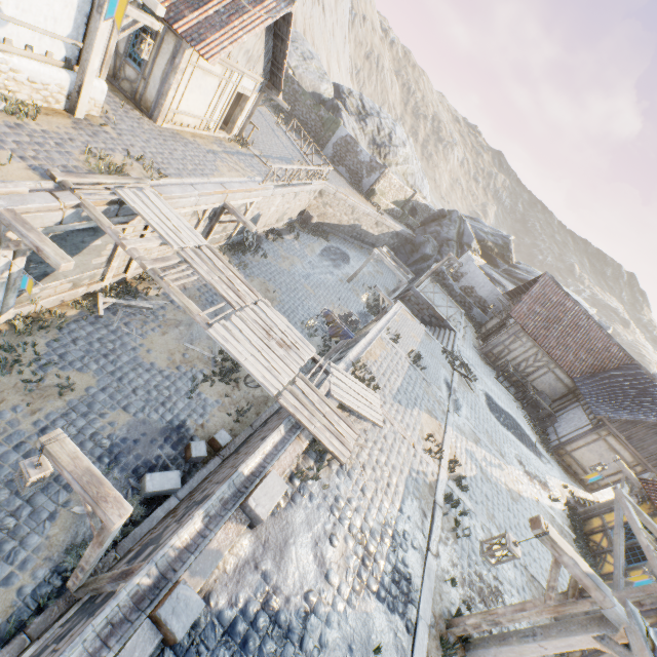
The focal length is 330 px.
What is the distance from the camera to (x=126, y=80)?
11.9m

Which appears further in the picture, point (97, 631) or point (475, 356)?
point (475, 356)

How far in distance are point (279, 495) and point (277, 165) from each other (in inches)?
549

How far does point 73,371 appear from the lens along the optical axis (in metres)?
8.14

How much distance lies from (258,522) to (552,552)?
14.7ft

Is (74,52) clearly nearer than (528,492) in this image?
Yes

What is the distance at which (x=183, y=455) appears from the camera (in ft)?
28.0

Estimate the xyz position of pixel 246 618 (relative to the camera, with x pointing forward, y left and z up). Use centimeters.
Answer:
(441, 110, -389)

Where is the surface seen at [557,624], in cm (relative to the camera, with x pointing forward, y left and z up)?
(550, -384, -496)

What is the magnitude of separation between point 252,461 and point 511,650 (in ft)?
18.5

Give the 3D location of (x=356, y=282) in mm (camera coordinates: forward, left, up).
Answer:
(24859, -2136, 3457)

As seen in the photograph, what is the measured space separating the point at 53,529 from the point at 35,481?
2.47 m

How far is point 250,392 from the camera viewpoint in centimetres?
1135

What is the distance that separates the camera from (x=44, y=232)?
6.79 metres

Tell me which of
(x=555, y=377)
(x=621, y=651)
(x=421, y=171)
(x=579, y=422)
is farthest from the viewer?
(x=421, y=171)

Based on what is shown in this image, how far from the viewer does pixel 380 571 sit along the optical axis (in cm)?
621

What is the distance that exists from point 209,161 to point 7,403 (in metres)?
10.7

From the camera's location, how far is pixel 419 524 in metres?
7.70

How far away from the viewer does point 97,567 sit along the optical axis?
593 centimetres

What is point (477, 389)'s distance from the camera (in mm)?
16625

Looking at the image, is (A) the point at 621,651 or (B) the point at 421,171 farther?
(B) the point at 421,171

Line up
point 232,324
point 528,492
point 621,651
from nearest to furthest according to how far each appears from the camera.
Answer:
point 621,651 < point 232,324 < point 528,492

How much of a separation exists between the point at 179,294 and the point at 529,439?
1776cm
